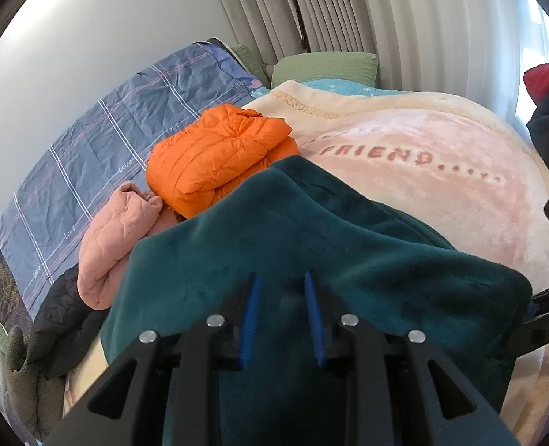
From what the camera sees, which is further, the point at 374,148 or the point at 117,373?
the point at 374,148

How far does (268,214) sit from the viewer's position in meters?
0.142

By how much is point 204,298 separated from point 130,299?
57 mm

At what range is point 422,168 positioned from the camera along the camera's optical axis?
24.0 centimetres

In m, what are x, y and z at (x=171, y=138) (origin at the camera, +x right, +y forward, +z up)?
(-0.249, 0.474, 0.202)

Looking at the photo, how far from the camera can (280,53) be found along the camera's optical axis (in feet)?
3.578

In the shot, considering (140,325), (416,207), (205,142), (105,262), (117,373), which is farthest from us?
(205,142)

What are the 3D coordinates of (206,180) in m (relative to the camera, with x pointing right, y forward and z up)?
(-0.093, 0.294, 0.058)

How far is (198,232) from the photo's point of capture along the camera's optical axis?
0.148 metres

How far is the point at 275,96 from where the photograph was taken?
0.643 m

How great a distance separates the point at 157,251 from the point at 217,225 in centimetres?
4.9

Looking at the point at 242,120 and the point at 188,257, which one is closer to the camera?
the point at 188,257

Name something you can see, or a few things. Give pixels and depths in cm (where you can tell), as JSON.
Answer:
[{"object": "blue checked sheet", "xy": [98, 136], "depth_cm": 69.0}, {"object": "dark garment", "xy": [66, 319]}, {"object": "folded orange puffer jacket", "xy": [215, 154], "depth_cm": 30.9}, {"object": "teal fleece garment", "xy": [318, 253], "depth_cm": 12.4}, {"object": "pink padded garment", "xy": [113, 239], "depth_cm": 27.5}, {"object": "pink plush blanket", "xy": [427, 173], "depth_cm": 23.2}]

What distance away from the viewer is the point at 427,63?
2.121 feet

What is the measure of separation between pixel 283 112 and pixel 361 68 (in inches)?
17.01

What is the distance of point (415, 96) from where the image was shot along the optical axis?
415mm

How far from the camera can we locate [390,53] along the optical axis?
73.2 cm

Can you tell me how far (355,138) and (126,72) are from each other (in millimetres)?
1147
